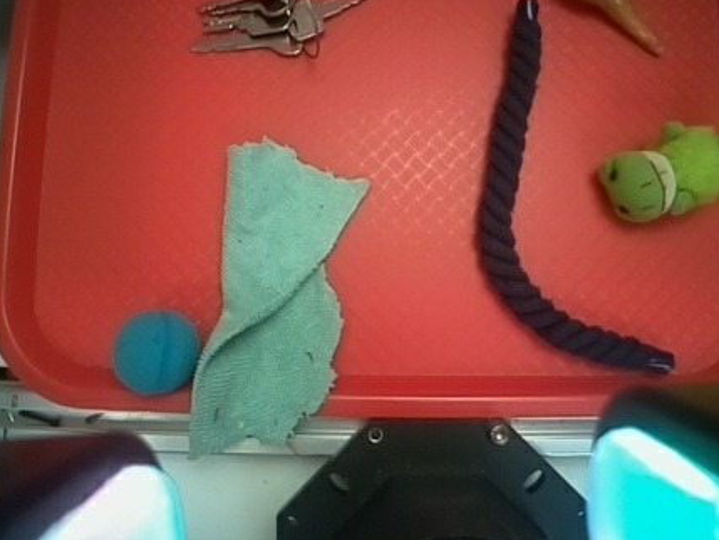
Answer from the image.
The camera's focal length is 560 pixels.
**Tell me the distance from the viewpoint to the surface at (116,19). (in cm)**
About 30.5 cm.

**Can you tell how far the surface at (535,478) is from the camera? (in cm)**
It's about 26.3 cm away.

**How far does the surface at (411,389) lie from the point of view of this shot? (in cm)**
It's roughly 28.1 cm from the lens.

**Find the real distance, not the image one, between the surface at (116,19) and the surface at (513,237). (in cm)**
Around 25.1 cm, point to point.

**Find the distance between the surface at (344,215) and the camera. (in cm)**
Roughly 29.2 cm from the viewpoint.

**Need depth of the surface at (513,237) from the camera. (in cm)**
I'd say 28.5 cm.

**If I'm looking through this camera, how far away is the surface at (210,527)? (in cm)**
Around 29.3 cm.

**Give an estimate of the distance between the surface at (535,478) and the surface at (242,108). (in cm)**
roughly 24.3 cm

